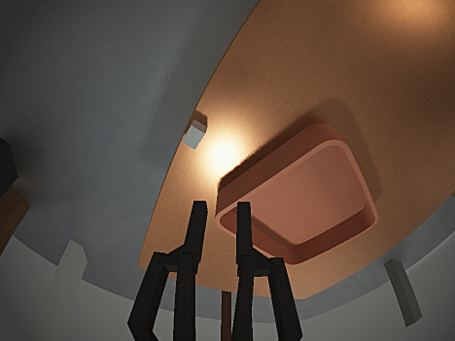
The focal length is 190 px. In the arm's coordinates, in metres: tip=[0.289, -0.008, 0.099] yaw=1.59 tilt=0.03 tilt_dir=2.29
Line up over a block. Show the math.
Block: pixel (194, 134)
Where the gripper would land: (229, 120)
Error right in the picture: about -0.043 m
Error up in the picture: about -0.010 m
Picture right, in the arm's axes = (cos(yaw), sin(yaw)) = (cos(1.59), sin(1.59)) = (-0.019, 1.000)
Picture up, in the arm's axes = (-sin(yaw), cos(yaw)) = (-1.000, -0.019)
Move = error right * picture right + error up * picture up = -0.043 * (-0.019, 1.000) + (-0.010) * (-1.000, -0.019) = (0.011, -0.043) m
Goal = tip + move = (0.289, -0.008) + (0.011, -0.043) = (0.300, -0.051) m
Distance to move = sqrt(0.011^2 + (-0.043)^2) = 0.044 m
Lined up before the move (within 0.02 m)? 0.044 >= 0.02, so no
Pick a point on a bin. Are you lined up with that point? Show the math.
Bin: pixel (301, 198)
Where the gripper would land: (229, 120)
Error right in the picture: about 0.129 m
Error up in the picture: about -0.143 m
Picture right, in the arm's axes = (cos(yaw), sin(yaw)) = (cos(1.59), sin(1.59)) = (-0.019, 1.000)
Picture up, in the arm's axes = (-sin(yaw), cos(yaw)) = (-1.000, -0.019)
Move = error right * picture right + error up * picture up = 0.129 * (-0.019, 1.000) + (-0.143) * (-1.000, -0.019) = (0.141, 0.132) m
Goal = tip + move = (0.289, -0.008) + (0.141, 0.132) = (0.430, 0.124) m
Distance to move = sqrt(0.141^2 + 0.132^2) = 0.193 m
Lined up (within 0.02 m)? 0.193 >= 0.02, so no
